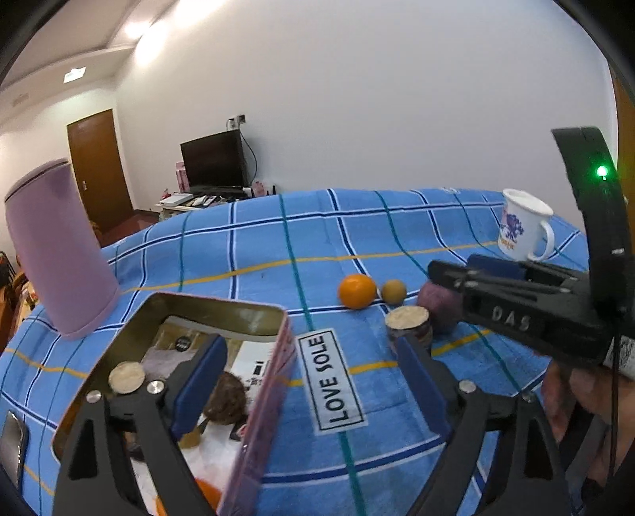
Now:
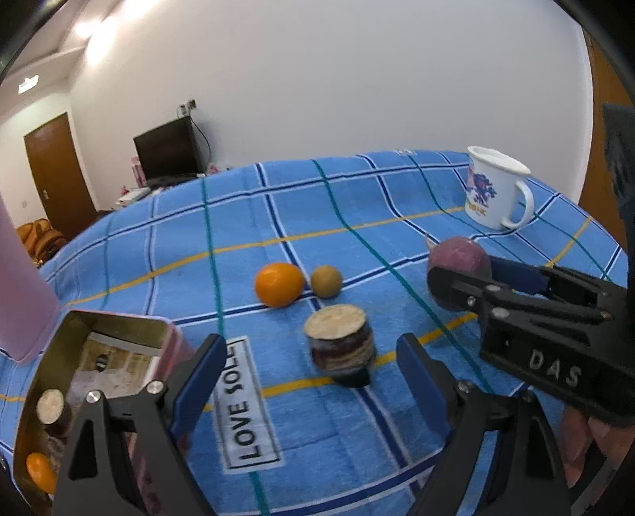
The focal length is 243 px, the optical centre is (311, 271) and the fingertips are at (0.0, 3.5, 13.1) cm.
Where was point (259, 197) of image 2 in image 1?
[332, 219]
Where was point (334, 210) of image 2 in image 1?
[393, 236]
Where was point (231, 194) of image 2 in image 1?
[307, 213]
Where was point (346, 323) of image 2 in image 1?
[419, 317]
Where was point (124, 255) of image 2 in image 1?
[202, 253]
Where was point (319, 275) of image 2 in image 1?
[389, 286]
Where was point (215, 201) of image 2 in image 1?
[293, 217]
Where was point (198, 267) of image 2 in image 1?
[279, 271]
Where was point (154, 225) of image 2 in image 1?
[233, 230]
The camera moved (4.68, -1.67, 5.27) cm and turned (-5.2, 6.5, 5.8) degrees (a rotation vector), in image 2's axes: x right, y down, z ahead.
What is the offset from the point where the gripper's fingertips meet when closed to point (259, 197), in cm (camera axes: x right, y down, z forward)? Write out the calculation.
In image 1: (332, 219)
Lens distortion: too large to triangulate
Depth by eye ~ 28.6 cm
Right of the camera ~ -6.4 cm
Down from the camera ~ -9.2 cm
From the fingertips = (right, down, depth) - fingertips = (-6.4, -9.2, 28.6) - (0.0, 3.5, 13.1) = (-6.4, -12.7, 15.5) cm
Would closing now pinch that exact spot? no
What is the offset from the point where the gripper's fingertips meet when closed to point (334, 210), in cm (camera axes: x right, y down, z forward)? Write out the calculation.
In image 1: (393, 236)
Lens distortion: too large to triangulate
Depth by eye ~ 29.4 cm
Right of the camera ~ 2.9 cm
Down from the camera ~ -7.6 cm
From the fingertips = (right, down, depth) - fingertips = (2.9, -7.6, 29.4) - (0.0, 3.5, 13.1) = (2.9, -11.1, 16.3) cm
Would closing now pinch that exact spot? no
